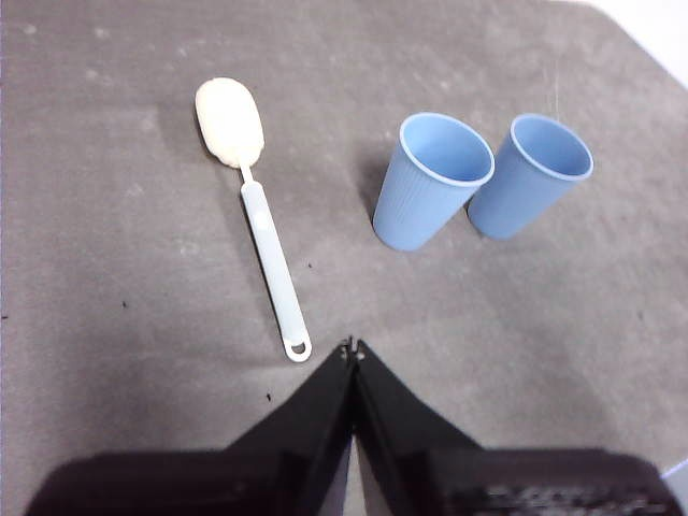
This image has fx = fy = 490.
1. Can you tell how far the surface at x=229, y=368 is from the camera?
0.339 metres
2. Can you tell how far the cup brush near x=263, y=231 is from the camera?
0.392 metres
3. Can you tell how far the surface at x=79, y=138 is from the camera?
0.415 metres
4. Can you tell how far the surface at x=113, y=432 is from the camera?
0.296 metres
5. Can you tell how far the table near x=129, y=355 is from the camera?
0.324 metres
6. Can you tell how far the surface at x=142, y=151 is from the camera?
0.427 metres
